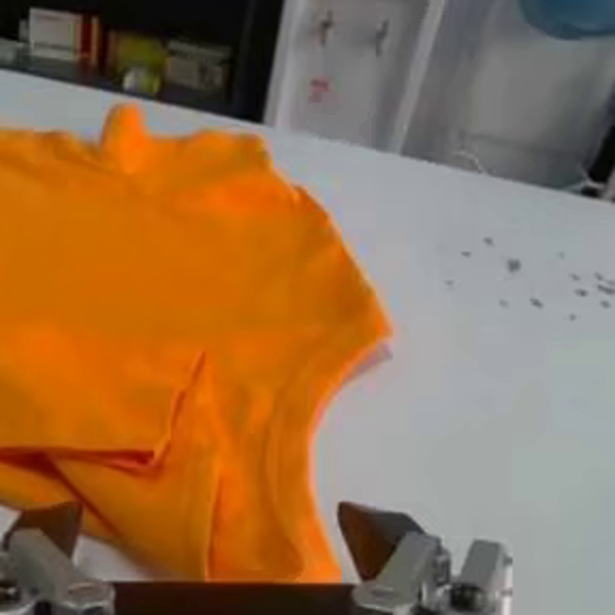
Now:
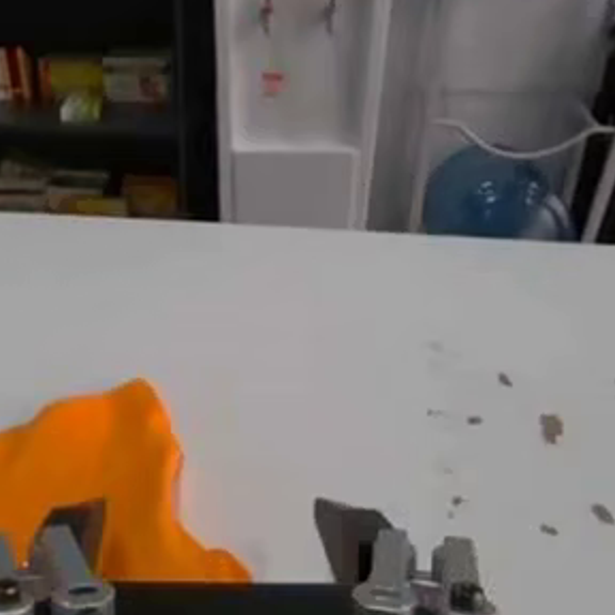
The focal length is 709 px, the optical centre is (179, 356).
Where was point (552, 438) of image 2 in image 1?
[510, 274]
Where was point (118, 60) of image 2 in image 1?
[183, 46]
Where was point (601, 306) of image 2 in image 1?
[557, 224]
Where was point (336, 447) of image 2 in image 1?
[373, 254]
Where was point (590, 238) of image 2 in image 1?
hidden
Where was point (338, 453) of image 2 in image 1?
[375, 257]
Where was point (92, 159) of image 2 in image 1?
hidden
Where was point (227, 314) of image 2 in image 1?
[304, 182]
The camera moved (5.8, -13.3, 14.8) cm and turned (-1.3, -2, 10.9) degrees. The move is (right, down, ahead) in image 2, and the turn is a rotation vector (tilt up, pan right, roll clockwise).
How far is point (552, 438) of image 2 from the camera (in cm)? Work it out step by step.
In image 1: (510, 274)
Lens distortion: small
With the camera's turn undone = (510, 274) rotated by (1.3, 2, -10.9) degrees = (518, 191)
Shift in y = 191 - 438 = -247 px
Pixels from centre = 191 - 356 = -165 px
Depth = (focal length * move down - pixels from centre * move ahead) / shift = (709 * (-13.3) - (-165) * 14.8) / (-247) = (-9429.7 - (-2442)) / (-247) = -6987.7 / (-247) = 28.3 cm
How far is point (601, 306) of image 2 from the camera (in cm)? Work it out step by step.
In image 1: (557, 224)
Lens distortion: small
With the camera's turn undone = (557, 224) rotated by (1.3, 2, -10.9) degrees = (557, 131)
Shift in y = 131 - 306 = -175 px
Pixels from centre = 131 - 356 = -225 px
Depth = (focal length * move down - pixels from centre * move ahead) / shift = (709 * (-13.3) - (-225) * 14.8) / (-175) = (-9429.7 - (-3330)) / (-175) = -6099.7 / (-175) = 34.9 cm
